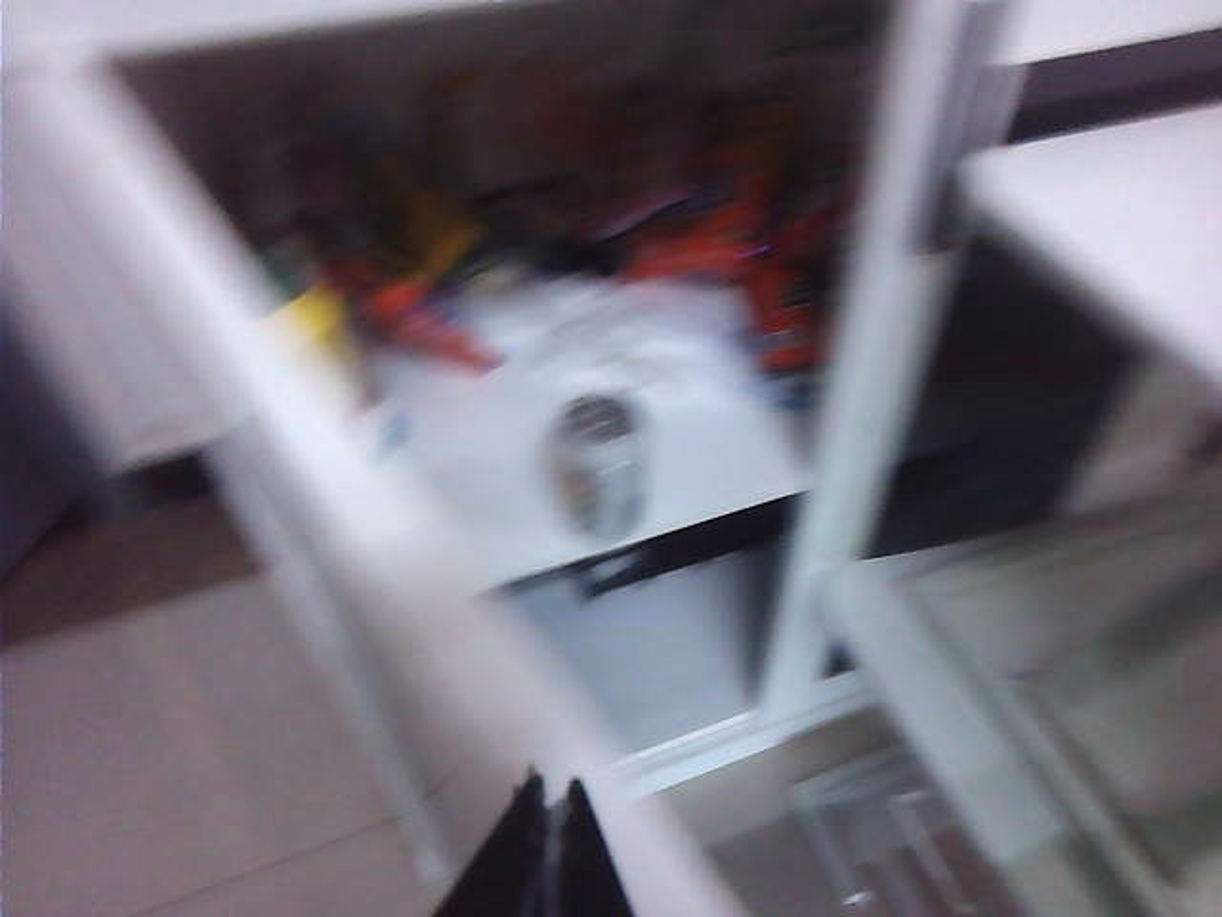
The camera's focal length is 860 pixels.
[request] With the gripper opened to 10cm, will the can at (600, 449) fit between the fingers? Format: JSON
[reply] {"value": true}
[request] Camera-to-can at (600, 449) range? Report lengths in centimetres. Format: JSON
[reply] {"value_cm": 61.3}
